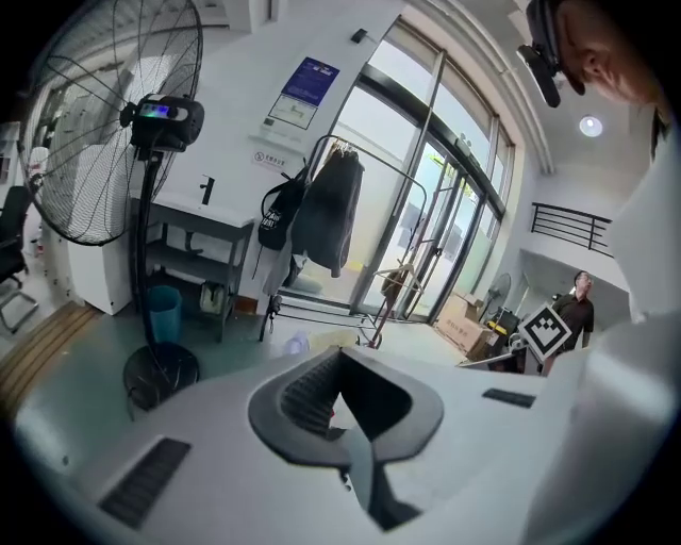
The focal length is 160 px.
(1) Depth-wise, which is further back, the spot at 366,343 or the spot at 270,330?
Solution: spot at 366,343
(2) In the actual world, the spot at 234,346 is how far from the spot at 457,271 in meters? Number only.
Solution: 3.00
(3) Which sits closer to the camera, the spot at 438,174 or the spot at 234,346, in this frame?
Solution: spot at 234,346
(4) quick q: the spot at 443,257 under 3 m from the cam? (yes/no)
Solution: Yes
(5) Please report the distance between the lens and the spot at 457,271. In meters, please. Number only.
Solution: 2.27
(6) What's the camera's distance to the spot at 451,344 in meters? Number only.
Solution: 2.02
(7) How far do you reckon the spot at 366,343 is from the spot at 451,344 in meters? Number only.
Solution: 1.62
